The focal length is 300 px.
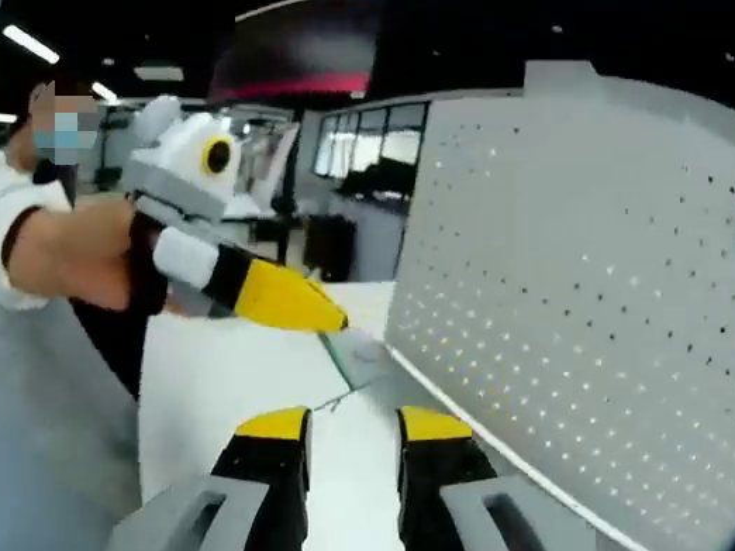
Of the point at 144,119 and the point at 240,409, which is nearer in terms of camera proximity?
the point at 144,119

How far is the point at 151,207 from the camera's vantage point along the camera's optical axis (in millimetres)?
127

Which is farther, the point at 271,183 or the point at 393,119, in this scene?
the point at 393,119

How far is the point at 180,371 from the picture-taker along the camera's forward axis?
30.5cm

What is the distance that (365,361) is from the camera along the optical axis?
1.374ft

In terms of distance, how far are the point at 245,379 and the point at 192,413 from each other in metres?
0.086

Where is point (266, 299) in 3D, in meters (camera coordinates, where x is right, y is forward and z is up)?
(-0.044, 0.125, -0.011)

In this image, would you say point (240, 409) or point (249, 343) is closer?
point (240, 409)

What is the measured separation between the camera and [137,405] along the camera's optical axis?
0.787ft

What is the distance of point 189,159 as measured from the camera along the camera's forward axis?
0.483ft

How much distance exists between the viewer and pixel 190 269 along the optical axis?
11.9 cm

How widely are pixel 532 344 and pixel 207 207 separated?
0.304 m

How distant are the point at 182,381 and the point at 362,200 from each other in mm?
2512

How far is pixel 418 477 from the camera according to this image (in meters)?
0.065

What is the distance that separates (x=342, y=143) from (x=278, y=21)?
4.850 meters

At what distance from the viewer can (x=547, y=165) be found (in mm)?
231

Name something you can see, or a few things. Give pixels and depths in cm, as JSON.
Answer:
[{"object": "plate", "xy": [573, 316], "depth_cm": 22.0}, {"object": "green hook", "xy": [345, 355], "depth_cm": 42.4}]

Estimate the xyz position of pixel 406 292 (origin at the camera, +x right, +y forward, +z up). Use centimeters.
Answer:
(5.4, 41.5, -2.4)
